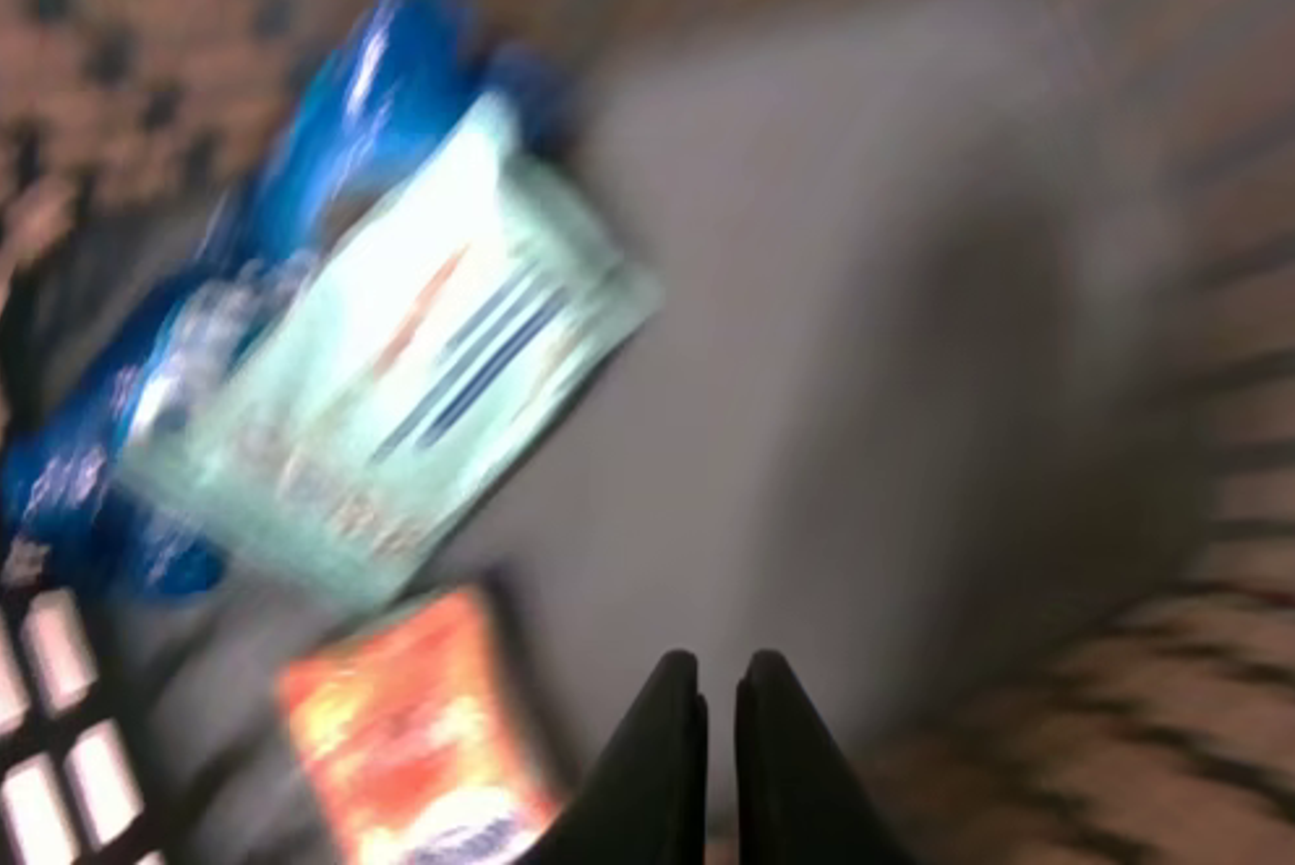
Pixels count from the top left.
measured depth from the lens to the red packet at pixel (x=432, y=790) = 22.9 centimetres
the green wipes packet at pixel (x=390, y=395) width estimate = 7.2 centimetres
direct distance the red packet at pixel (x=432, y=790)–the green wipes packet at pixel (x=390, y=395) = 10.8 centimetres
